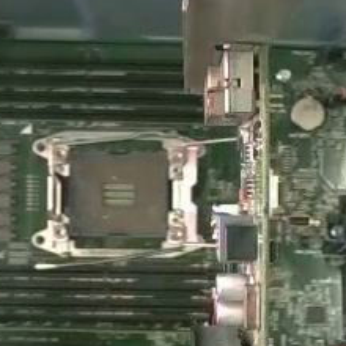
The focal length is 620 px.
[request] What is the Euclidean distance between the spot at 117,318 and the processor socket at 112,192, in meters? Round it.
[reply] 0.08
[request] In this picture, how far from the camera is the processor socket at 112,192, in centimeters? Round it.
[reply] 38
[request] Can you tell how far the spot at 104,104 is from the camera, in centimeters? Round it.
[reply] 38
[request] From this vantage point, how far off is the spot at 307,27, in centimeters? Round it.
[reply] 35
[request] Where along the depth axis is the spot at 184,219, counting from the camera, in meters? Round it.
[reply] 0.37
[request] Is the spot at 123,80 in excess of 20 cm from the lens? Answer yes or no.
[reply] yes
